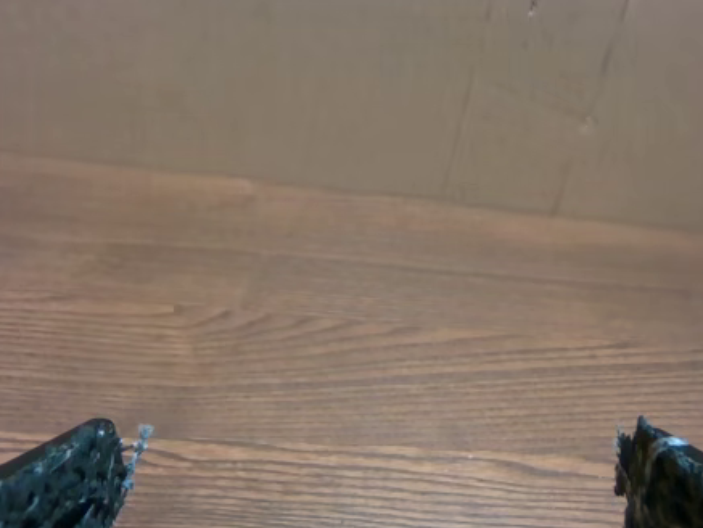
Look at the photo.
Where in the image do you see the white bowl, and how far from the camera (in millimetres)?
There isn't a white bowl in this view.
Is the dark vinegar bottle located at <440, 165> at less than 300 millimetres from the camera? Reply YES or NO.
I can't see the dark vinegar bottle here.
